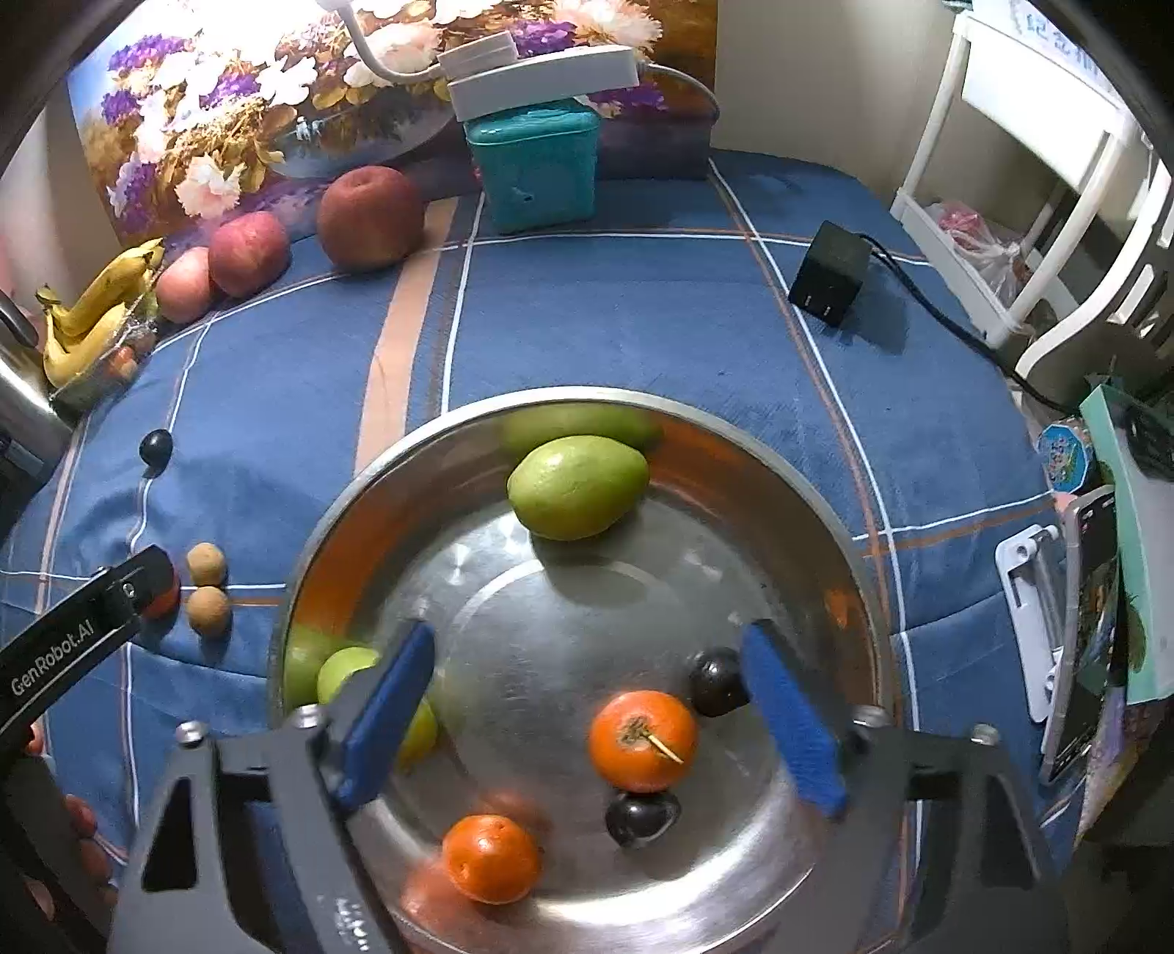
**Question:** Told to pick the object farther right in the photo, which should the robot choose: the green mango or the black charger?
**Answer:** the black charger

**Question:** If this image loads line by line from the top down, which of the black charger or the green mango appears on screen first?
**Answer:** the black charger

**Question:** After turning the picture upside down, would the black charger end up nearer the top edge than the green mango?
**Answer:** no

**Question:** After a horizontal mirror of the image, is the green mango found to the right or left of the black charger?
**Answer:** right

